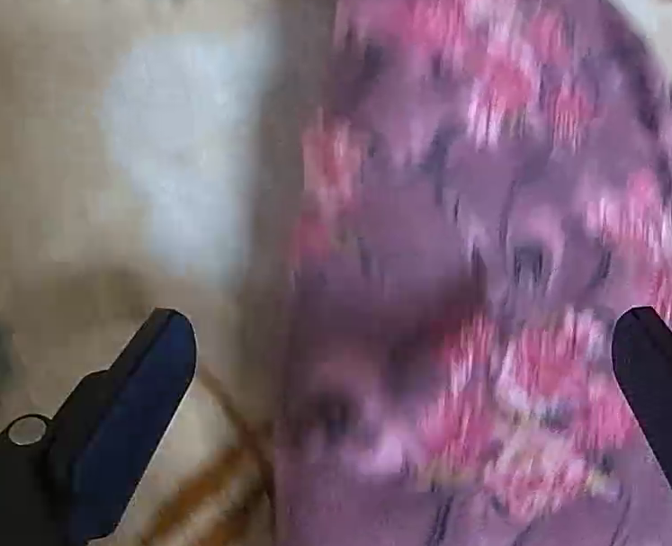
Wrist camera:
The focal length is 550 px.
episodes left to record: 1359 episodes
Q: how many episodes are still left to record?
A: there are 1359 episodes left to record.
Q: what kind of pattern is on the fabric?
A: it has a floral pattern with pink flowers.
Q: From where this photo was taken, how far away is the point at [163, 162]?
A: 15.8 cm.
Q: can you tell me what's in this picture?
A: a blurry close-up of a purple cloth with pink flowers lying on a beige surface, with two dark gripper fingers at the sides.
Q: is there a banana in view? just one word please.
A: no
